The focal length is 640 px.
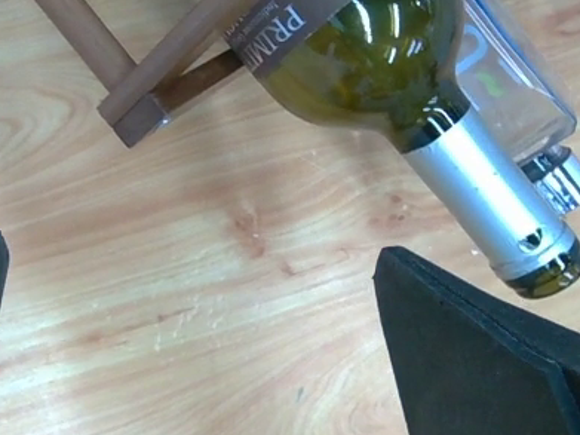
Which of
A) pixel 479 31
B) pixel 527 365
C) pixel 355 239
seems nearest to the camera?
pixel 527 365

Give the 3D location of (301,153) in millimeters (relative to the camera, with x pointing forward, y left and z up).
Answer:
(378, -6, 37)

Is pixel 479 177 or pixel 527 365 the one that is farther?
pixel 479 177

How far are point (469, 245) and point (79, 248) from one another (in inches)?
9.04

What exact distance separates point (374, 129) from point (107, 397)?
212 millimetres

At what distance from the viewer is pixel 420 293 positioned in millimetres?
124

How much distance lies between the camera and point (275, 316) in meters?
0.37

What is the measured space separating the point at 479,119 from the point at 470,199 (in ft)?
0.09

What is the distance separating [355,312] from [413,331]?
0.844 ft

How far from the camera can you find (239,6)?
0.574ft

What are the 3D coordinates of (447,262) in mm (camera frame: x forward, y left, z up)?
(401, -91, -26)

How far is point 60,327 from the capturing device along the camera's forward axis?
335 mm

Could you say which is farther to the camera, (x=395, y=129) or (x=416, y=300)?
(x=395, y=129)

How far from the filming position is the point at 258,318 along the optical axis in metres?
0.37

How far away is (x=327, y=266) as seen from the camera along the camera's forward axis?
1.244ft

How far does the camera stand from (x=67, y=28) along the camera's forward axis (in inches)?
7.42

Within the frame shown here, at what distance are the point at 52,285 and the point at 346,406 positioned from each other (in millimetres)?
178

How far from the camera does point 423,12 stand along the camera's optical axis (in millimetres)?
210

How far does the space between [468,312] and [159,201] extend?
0.880 feet

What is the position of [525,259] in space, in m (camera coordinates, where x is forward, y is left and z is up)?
(0.230, -0.077, -0.013)

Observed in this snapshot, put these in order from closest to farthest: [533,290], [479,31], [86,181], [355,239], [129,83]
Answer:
[129,83], [533,290], [479,31], [86,181], [355,239]

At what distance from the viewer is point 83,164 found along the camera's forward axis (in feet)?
1.12

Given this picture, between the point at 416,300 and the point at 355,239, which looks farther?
the point at 355,239
